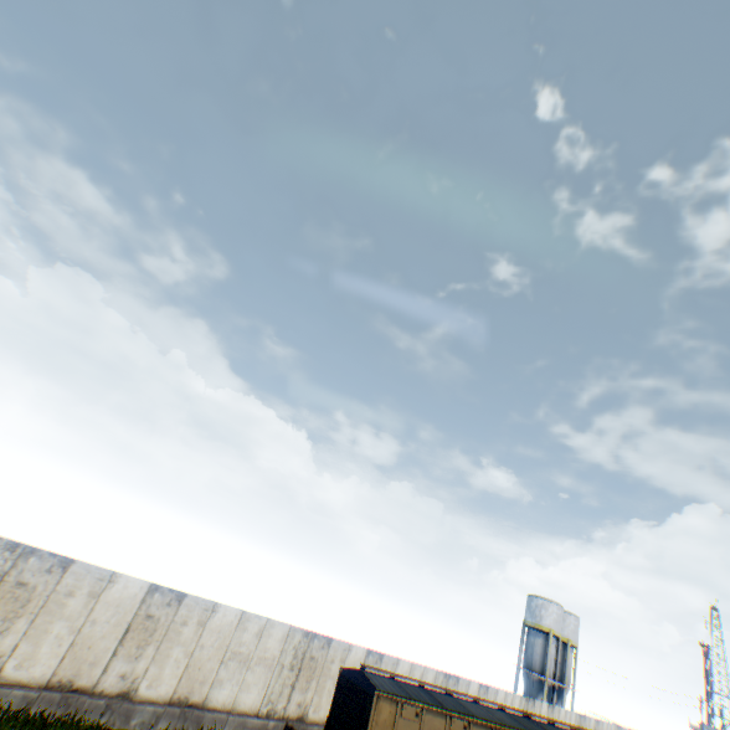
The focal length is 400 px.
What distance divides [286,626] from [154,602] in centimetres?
550

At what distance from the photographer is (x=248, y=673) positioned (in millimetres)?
14739

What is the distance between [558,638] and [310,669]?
1726 inches

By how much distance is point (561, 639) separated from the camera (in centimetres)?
4850

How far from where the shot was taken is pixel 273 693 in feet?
50.2

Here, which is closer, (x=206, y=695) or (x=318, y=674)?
(x=206, y=695)

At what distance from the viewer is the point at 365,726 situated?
1164cm

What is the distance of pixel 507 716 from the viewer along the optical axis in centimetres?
1359

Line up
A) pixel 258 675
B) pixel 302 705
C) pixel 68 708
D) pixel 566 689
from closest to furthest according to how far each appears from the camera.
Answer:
pixel 68 708 → pixel 258 675 → pixel 302 705 → pixel 566 689

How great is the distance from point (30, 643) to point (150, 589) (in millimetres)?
2934

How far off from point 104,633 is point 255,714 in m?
6.69

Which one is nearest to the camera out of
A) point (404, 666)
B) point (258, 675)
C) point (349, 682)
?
point (349, 682)

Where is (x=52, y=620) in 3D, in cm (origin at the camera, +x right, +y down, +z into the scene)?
(-857, 704, 1119)

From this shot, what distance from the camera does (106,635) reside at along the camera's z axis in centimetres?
1197

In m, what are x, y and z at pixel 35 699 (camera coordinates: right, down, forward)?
(-8.68, 8.85, 10.75)

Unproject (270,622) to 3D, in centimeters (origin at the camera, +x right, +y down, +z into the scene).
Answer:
(-364, 1000, 1552)

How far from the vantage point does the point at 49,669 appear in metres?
11.0

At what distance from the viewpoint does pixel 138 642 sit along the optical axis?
12503mm

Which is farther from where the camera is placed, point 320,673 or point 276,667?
point 320,673

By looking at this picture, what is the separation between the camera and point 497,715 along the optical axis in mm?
13343

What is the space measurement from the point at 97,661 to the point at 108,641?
19.8 inches

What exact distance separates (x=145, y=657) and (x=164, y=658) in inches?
23.9

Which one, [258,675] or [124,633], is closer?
[124,633]
